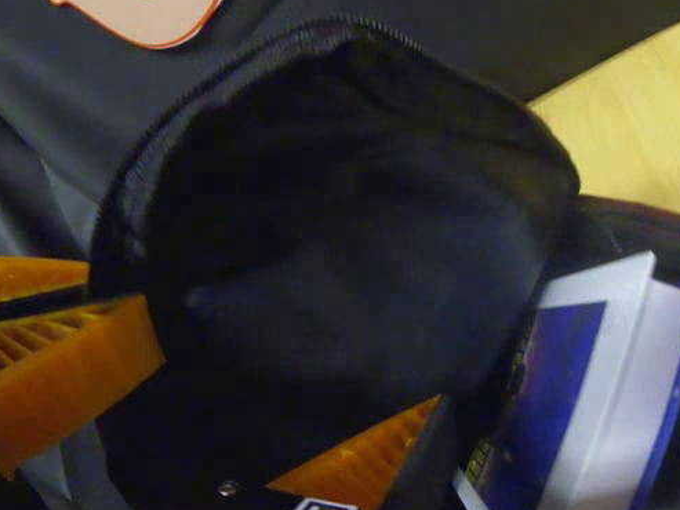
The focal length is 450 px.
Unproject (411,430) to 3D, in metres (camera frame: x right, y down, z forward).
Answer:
(0.017, 0.062, 0.128)

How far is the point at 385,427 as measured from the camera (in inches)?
5.17

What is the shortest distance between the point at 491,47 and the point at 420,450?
0.439 metres

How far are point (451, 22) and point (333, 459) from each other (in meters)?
0.428

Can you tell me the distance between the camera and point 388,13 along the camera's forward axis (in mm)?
377

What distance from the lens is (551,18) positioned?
0.348 metres

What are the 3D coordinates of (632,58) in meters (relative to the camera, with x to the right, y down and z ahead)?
(0.309, -0.259, 0.370)

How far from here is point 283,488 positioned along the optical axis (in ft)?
0.321

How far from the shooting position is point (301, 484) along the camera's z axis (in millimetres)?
100

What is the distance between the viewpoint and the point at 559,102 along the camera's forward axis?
44.4 cm

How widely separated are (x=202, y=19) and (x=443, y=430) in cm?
46.7

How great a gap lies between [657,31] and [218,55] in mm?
496

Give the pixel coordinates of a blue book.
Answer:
[628, 399]

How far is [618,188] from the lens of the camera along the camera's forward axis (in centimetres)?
32.8

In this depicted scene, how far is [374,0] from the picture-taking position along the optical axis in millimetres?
365
